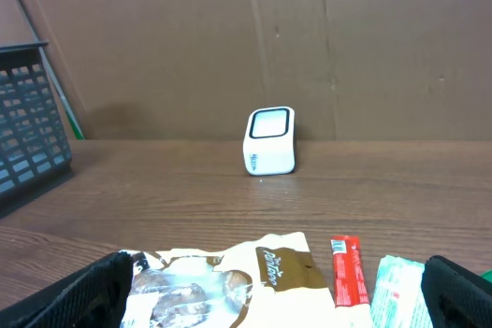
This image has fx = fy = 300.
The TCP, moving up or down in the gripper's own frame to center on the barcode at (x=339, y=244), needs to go 16.4 centimeters down.
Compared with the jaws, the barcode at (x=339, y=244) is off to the right.
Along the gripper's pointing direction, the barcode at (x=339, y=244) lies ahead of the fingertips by 20.5 centimeters.
